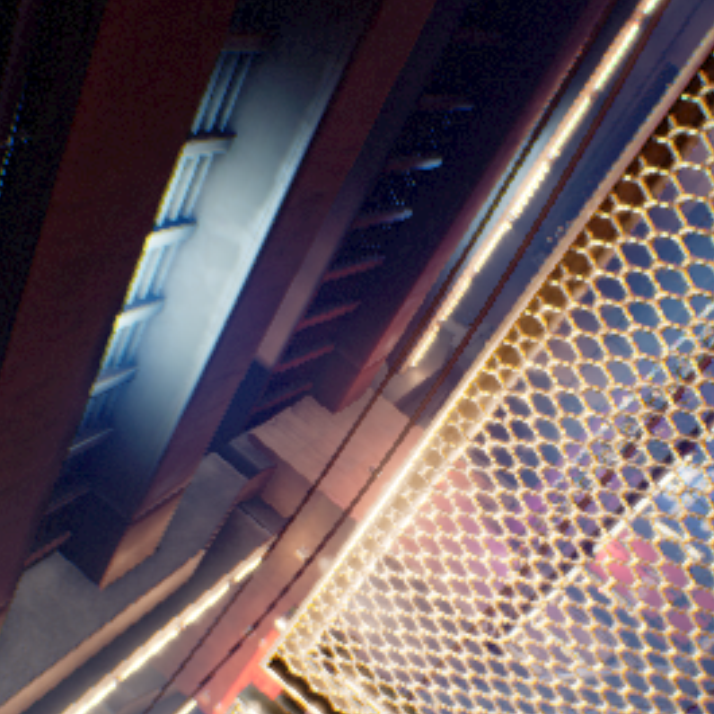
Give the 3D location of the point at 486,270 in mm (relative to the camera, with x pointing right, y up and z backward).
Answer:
(7276, 4426, -48488)

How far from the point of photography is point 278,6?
1397 centimetres

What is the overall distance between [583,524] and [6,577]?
17.9 metres

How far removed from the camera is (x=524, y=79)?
23.6 meters

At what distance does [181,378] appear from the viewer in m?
17.2

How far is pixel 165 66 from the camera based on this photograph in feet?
33.2

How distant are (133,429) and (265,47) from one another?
8251 millimetres

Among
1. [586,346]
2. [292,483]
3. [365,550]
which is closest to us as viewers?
[365,550]

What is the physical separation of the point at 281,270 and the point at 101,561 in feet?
28.1

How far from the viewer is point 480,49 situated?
23.2 m

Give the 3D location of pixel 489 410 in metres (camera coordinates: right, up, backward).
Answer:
(0.24, -0.11, -1.54)

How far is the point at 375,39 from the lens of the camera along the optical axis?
45.8 feet

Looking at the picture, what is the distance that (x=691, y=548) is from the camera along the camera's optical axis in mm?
21281

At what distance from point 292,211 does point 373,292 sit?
12118 millimetres

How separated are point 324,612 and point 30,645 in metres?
19.0

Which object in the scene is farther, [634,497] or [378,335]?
[378,335]

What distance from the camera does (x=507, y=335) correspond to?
4.90 feet

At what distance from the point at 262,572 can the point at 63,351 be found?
1799 centimetres

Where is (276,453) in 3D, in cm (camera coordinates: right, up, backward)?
(-245, -317, -2669)

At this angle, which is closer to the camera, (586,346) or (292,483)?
(292,483)

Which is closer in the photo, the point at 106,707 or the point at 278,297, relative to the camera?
the point at 278,297

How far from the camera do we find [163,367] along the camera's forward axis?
17.3 m

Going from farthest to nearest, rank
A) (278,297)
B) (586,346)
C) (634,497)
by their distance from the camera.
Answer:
(586,346)
(278,297)
(634,497)
